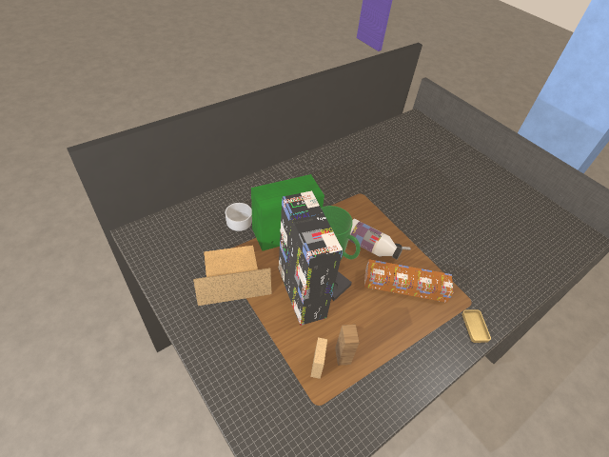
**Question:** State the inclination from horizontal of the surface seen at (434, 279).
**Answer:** 0 degrees

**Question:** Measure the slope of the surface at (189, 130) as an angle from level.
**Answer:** 90 degrees

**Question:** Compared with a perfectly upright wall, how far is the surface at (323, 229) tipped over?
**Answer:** 90 degrees

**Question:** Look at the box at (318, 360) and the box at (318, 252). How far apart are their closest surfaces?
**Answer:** 6.8 cm

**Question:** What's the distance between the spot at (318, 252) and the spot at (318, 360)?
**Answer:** 21.2 cm

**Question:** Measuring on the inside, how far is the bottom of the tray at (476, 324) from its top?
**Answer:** 0.8 cm

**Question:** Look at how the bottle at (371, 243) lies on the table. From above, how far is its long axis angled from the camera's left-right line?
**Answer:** 33 degrees

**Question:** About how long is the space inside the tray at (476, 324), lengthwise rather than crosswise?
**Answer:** 7.1 cm

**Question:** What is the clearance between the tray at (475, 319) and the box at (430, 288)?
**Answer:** 4.0 cm

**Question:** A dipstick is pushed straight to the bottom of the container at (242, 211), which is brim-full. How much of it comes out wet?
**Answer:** 3.4 cm

